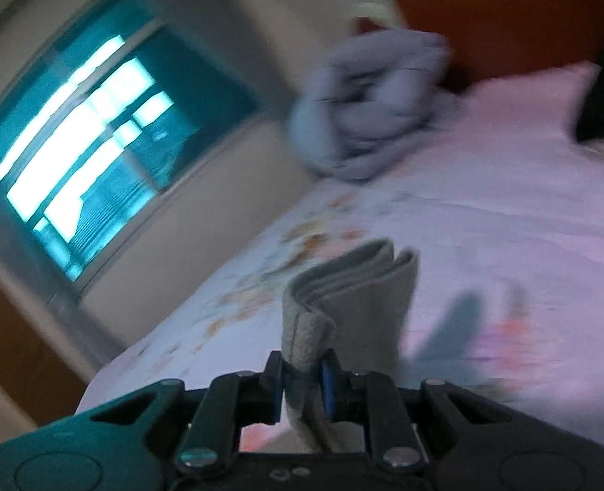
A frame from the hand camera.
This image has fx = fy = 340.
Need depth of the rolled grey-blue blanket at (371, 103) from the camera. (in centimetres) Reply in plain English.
The distance between the lens and the rolled grey-blue blanket at (371, 103) is 81.4 cm.

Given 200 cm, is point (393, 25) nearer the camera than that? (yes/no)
yes

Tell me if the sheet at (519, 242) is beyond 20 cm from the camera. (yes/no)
yes

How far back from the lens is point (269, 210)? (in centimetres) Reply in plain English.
Relative to the camera, point (269, 210) sits at a depth of 178.3 cm.

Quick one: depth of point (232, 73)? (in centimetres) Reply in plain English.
The distance between the lens and point (232, 73) is 158.3 cm.

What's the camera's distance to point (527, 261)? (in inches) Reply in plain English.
Point (527, 261) is at a depth of 10.6 in.

